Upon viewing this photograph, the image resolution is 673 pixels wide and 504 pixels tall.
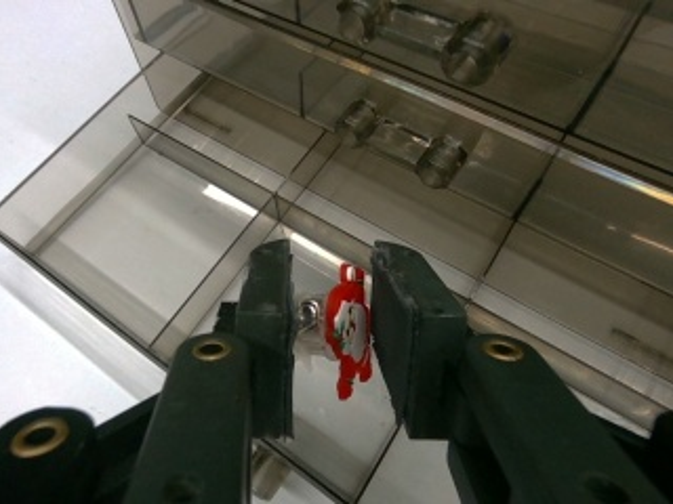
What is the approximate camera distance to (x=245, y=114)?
197 millimetres

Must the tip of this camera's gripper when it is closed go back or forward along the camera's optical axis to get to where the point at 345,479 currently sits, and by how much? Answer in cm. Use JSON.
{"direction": "forward", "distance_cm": 1.9}

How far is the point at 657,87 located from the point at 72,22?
10.38 inches

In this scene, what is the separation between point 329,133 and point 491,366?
141mm

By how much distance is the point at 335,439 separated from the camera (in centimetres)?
13.6

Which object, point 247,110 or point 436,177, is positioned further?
point 247,110

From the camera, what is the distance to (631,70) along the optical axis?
0.086 metres

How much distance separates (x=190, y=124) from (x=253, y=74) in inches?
2.46

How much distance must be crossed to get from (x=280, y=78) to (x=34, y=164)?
124 mm

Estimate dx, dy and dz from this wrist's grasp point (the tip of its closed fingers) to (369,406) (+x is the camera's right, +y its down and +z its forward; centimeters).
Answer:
(1.2, 4.1, 2.8)

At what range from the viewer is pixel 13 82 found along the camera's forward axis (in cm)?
21.0

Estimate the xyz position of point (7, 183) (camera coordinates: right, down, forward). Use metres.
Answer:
(-0.139, -0.029, 0.181)

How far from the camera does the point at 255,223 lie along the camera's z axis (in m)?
0.170

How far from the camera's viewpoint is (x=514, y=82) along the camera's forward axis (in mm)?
99

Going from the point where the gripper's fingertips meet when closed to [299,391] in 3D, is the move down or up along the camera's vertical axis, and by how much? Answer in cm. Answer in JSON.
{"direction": "down", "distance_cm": 3.7}

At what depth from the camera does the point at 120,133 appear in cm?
17.3

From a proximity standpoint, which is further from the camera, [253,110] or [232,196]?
[253,110]

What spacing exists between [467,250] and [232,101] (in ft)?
0.390

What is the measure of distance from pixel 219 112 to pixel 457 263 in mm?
119

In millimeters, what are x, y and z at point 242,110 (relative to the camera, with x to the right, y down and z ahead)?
(-41, -62, 198)

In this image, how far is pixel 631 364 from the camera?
149mm

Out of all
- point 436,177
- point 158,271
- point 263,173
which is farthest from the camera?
point 263,173

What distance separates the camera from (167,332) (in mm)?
147

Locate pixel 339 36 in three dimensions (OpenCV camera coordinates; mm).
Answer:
(1, -54, 114)

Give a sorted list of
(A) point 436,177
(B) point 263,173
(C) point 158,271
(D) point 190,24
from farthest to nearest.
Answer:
(B) point 263,173, (C) point 158,271, (D) point 190,24, (A) point 436,177

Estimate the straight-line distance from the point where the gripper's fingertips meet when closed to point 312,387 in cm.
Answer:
4.8

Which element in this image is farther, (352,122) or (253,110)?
(253,110)
